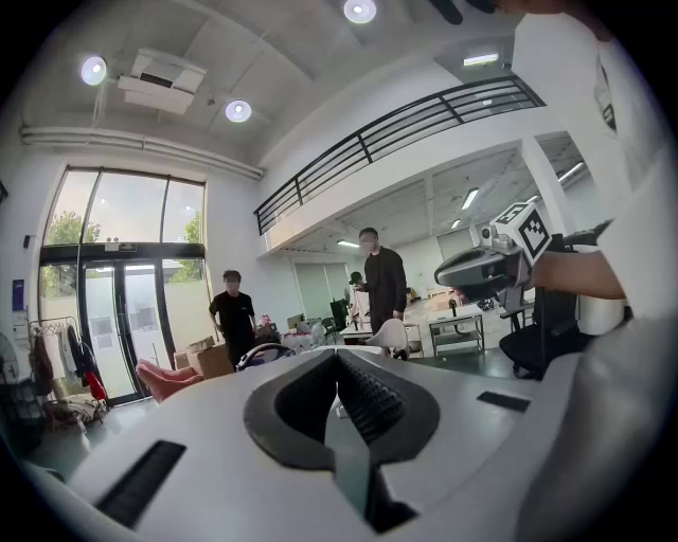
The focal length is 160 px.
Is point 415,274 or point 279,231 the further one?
point 415,274

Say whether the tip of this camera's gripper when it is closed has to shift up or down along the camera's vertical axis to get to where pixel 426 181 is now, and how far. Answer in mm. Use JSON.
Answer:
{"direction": "up", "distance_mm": 1490}

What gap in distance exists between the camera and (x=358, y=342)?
100.95 inches

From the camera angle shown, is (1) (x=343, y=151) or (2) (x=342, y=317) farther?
(2) (x=342, y=317)

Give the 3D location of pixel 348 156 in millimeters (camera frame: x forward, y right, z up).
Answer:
(2504, 224, 2072)

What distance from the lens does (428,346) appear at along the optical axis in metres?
2.574

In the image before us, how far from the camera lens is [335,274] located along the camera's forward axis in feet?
20.680

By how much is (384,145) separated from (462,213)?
378.3 centimetres

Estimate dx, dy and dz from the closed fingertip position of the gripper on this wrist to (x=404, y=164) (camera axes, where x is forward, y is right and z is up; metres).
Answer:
(1.784, 0.949, 1.549)

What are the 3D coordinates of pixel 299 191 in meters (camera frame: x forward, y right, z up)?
(3.046, -0.741, 1.656)

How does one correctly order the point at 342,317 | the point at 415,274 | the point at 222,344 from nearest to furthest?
the point at 222,344
the point at 342,317
the point at 415,274

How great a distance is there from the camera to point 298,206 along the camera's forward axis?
320.1 centimetres

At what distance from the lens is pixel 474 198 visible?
2673mm

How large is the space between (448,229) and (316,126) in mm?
5962

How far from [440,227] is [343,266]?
417.2cm

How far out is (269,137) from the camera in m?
3.342

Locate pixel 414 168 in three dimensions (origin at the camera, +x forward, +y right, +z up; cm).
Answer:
(183.2, 107.7, 140.1)

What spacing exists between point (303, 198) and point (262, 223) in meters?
1.481

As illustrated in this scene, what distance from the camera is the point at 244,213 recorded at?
3.671 meters

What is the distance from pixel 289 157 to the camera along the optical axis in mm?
3299

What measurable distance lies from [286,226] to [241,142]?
3224mm

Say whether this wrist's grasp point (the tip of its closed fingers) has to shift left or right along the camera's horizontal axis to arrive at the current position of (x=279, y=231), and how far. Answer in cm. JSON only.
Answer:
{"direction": "left", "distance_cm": 117.6}

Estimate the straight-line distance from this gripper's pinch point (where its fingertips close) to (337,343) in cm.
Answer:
460.5

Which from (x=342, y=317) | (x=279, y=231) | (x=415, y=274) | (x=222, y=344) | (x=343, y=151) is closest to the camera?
(x=222, y=344)

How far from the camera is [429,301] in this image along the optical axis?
5719 millimetres

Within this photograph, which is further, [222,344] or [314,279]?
[314,279]

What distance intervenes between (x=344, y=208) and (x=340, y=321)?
384.5cm
